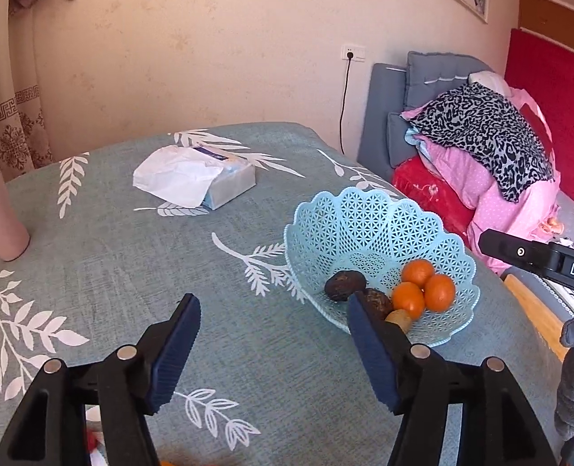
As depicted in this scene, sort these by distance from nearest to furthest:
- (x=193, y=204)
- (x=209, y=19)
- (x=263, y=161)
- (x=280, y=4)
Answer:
1. (x=193, y=204)
2. (x=263, y=161)
3. (x=209, y=19)
4. (x=280, y=4)

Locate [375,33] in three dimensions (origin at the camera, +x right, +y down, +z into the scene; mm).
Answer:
(530, -1148, 1238)

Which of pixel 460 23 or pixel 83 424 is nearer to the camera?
pixel 83 424

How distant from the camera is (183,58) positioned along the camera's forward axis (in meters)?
0.910

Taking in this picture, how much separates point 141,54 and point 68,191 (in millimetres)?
805

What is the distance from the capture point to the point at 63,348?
0.185 metres

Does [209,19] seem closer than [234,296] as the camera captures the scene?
No

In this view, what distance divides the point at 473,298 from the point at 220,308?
0.256 meters

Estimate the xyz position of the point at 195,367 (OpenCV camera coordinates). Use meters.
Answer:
(-0.077, 0.117, 0.208)

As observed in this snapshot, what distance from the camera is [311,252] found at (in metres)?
0.304

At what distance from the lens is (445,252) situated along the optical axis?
0.978ft

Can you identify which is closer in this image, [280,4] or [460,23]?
[280,4]

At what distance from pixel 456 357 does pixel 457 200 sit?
1249 mm

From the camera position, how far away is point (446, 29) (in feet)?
4.650

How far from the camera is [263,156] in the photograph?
19.68 inches

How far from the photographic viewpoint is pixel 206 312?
25.3 centimetres

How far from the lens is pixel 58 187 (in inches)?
13.90

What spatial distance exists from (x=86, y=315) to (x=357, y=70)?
1.637 metres

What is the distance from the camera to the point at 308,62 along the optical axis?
3.912 ft

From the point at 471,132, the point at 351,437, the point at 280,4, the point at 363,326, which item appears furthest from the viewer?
the point at 471,132

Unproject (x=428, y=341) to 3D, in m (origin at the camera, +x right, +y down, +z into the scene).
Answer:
(0.122, 0.093, 0.201)

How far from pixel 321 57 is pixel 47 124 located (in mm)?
1331

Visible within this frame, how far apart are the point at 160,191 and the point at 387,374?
0.353 m
